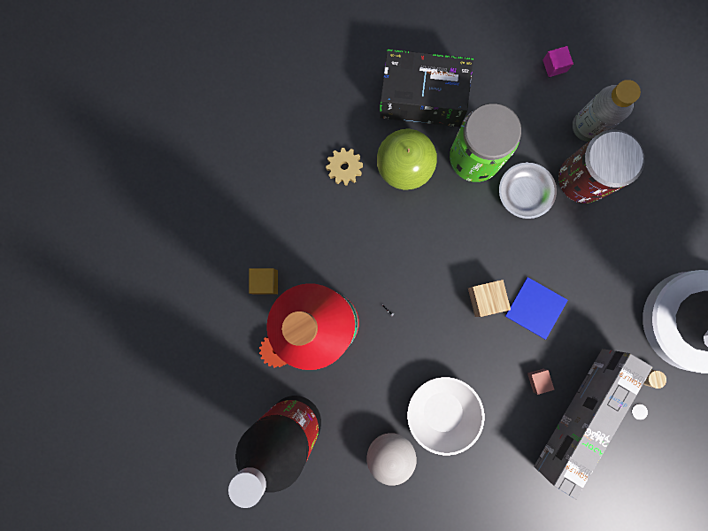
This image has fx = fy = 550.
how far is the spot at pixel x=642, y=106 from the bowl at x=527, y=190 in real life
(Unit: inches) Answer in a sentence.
They're about 8.3 inches apart.
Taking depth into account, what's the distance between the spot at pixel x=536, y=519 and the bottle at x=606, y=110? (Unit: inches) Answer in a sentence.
It comes to 21.9 inches.
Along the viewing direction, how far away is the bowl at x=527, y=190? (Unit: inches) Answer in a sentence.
The depth is 31.4 inches.
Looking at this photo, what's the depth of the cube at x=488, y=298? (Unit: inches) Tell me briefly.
29.4 inches.
